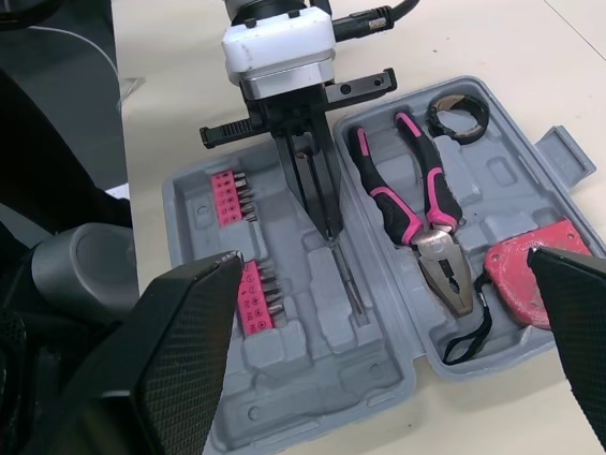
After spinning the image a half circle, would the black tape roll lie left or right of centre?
left
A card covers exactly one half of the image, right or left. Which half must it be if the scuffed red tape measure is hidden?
right
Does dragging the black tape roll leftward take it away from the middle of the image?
no
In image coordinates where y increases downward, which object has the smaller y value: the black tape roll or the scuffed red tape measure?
the black tape roll
